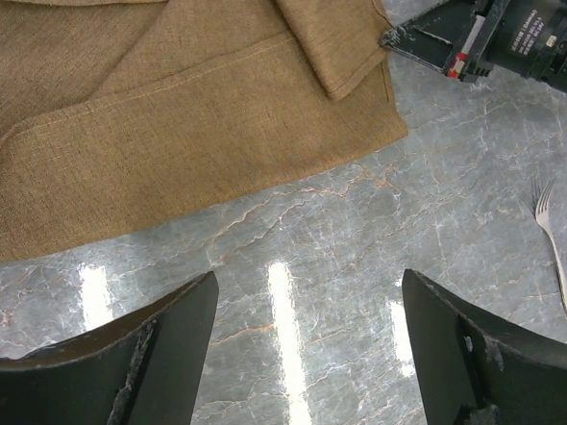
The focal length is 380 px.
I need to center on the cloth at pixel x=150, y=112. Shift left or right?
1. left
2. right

1

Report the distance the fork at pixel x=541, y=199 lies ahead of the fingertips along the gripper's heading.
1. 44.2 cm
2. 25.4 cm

2

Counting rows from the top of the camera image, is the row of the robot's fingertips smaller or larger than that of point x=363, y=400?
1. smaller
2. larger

1

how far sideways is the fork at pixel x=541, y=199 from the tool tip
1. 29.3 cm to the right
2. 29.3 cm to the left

1

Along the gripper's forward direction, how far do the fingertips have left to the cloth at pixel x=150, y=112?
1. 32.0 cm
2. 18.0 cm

2

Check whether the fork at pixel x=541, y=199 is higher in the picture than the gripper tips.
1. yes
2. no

1

